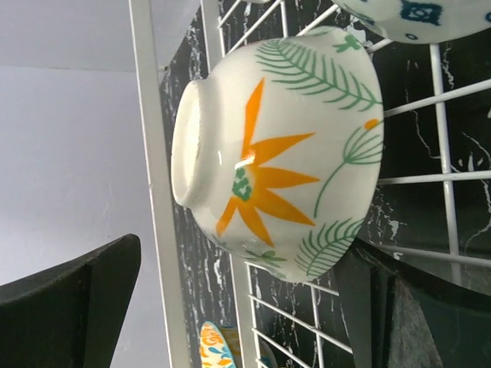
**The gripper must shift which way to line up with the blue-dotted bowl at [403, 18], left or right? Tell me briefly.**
Compared with the jaws, the blue-dotted bowl at [403, 18] is off to the right.

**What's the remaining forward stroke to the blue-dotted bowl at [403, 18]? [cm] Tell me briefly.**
The approach-axis offset between the TCP and the blue-dotted bowl at [403, 18] is 1.8cm.

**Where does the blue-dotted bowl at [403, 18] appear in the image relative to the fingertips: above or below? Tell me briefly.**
In the image, the blue-dotted bowl at [403, 18] is above the fingertips.

